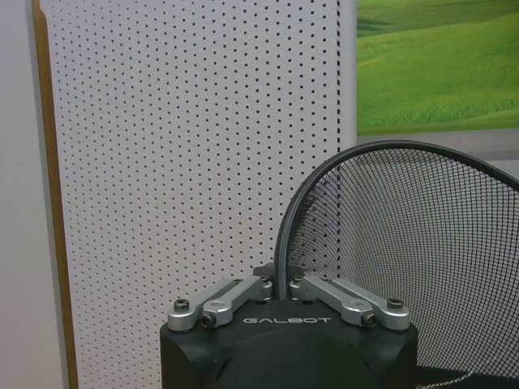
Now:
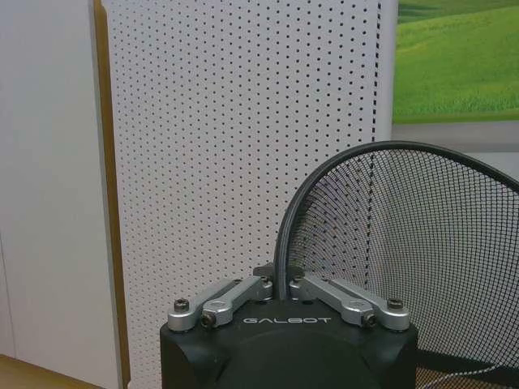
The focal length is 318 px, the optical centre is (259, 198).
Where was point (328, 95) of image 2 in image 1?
[290, 104]
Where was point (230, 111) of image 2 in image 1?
[186, 123]
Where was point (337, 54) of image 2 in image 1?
[298, 62]
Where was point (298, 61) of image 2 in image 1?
[257, 69]
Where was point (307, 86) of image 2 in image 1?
[268, 95]
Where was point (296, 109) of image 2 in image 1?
[257, 119]
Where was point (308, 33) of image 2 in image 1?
[267, 40]
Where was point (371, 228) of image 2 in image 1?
[341, 243]
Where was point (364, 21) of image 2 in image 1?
[324, 28]
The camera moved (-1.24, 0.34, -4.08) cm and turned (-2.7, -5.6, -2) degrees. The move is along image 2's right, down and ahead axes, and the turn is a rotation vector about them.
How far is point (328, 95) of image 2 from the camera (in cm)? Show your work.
Match in image 1: (290, 104)
Lens distortion: small
Without the rotation = (290, 104) rotated by (2.7, 5.6, 2) degrees = (326, 88)
Disparity in y = 88 - 95 = -7 px, too small to triangulate
Depth ≈ 51.1 cm
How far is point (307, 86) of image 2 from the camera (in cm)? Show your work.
Match in image 1: (268, 95)
Lens distortion: small
Without the rotation = (268, 95) rotated by (2.7, 5.6, 2) degrees = (304, 78)
Disparity in y = 78 - 86 = -8 px, too small to triangulate
Depth ≈ 52.0 cm
